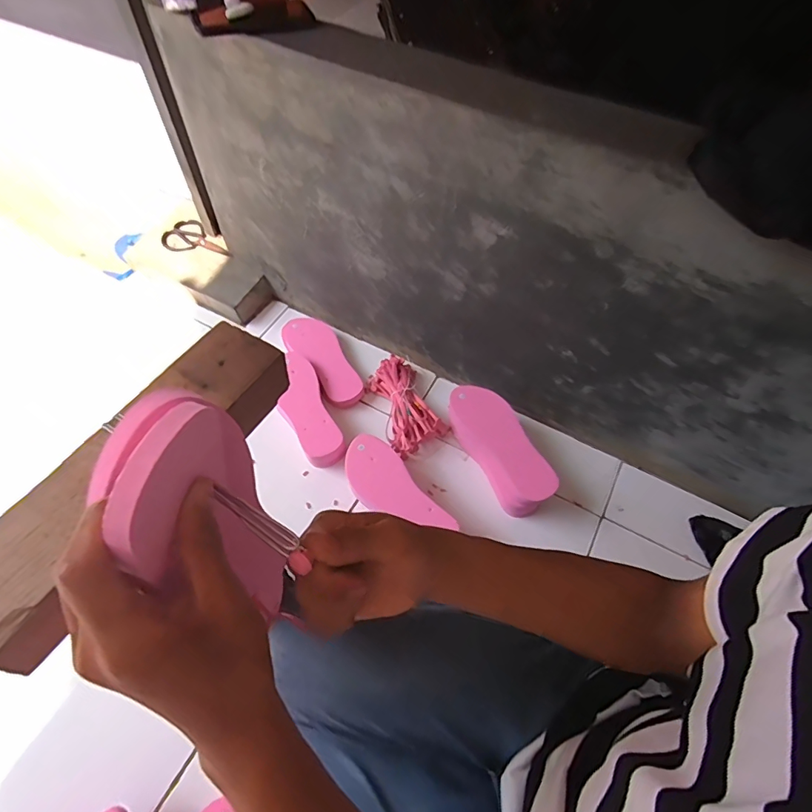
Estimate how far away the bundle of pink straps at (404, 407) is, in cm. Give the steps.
Edges: (381, 361), (427, 440)
True span ≈ 18.2 cm
Apparent span = √((427 - 381)² + (440 - 361)²) = 91 px
Focal length ≈ 470 px
Depth = focal length × true span / apparent span = 470 × 18.2 / 91 = 94.0 cm
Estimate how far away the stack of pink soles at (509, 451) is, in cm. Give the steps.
Edges: (457, 386), (537, 507)
True span ≈ 26.5 cm
Apparent span = √((537 - 457)² + (507 - 386)²) = 145 px
Depth = focal length × true span / apparent span = 470 × 26.5 / 145 = 85.9 cm
